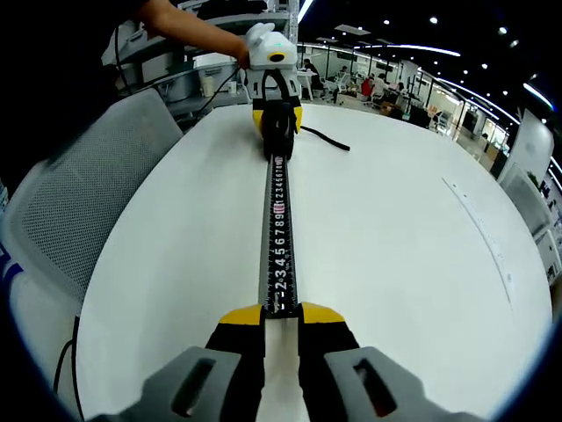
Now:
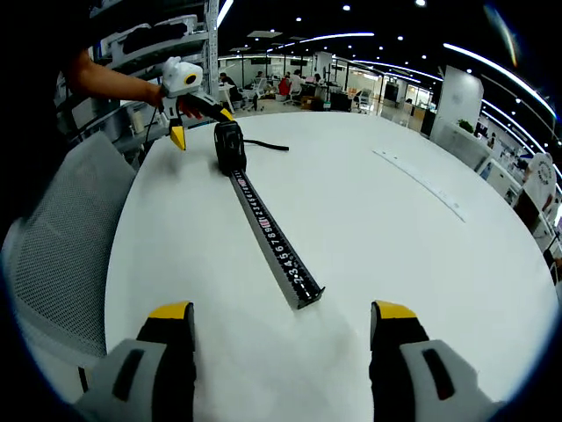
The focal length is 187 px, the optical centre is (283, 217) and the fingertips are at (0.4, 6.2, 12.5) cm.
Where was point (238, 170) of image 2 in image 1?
[281, 156]
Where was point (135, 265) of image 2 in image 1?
[140, 228]
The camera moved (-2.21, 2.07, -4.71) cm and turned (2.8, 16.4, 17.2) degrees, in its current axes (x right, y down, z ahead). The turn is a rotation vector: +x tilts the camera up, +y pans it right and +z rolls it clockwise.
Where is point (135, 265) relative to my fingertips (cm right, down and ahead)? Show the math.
Same point in image 1: (140, 228)
Lens distortion: noticeable, but triangulation still works here
With the camera's turn undone = (140, 228) rotated by (-2.8, -16.4, -17.2) degrees = (42, 309)
Parallax in x = 42 - 135 = -93 px
Pixels from centre = 42 - 283 = -241 px
Depth = (focal length * move right - pixels from centre * move ahead) / parallax = (187 * (-2.21) - (-241) * (-4.71)) / (-93) = (-413.27 - 1135.11) / (-93) = -1548.38 / (-93) = 16.6 cm
Right of the camera ≈ -17.8 cm
Down from the camera ≈ 5.8 cm
Offset = (right, down, depth) - fingertips = (-17.8, 5.8, 16.6) - (0.4, 6.2, 12.5) = (-18.2, -0.4, 4.1) cm
Would the fingertips close on that exact spot? no
